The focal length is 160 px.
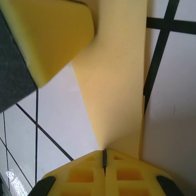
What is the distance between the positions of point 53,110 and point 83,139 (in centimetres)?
3.8

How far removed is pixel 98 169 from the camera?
0.069m

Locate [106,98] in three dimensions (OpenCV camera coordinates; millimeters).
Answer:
(4, 0, 85)

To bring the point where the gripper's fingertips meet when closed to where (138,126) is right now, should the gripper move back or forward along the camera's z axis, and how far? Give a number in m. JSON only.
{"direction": "back", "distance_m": 0.018}

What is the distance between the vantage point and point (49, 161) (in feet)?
0.500

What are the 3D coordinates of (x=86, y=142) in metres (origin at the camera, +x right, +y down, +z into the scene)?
(-0.008, 0.030, 0.108)

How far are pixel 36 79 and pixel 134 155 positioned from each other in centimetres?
5.8

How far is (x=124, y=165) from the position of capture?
0.071 metres

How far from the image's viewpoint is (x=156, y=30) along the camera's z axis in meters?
0.063

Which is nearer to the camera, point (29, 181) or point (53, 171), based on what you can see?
point (53, 171)

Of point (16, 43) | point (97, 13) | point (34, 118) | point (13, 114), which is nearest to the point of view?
point (16, 43)

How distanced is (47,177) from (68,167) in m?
0.010

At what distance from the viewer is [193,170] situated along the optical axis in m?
0.062

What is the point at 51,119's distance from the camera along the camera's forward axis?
136mm

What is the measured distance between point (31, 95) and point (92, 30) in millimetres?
103

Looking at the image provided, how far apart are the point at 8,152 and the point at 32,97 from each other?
154 millimetres

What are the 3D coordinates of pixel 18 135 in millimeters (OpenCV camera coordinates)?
(-99, 47, 204)

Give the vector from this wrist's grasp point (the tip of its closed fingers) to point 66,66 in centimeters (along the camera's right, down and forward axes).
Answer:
(-2.5, -5.7, 1.6)

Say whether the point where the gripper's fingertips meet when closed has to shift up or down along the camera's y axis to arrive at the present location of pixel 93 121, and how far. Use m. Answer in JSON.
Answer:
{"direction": "up", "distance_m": 0.021}

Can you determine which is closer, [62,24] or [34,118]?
[62,24]

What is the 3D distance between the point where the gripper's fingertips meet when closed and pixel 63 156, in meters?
0.052

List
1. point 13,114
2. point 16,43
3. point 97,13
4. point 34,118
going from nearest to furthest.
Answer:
point 16,43, point 97,13, point 34,118, point 13,114

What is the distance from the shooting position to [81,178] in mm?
72

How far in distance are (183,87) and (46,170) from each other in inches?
5.98

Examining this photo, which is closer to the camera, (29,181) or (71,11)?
(71,11)

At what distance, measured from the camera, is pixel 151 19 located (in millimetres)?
64

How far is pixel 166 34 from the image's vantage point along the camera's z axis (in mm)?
61
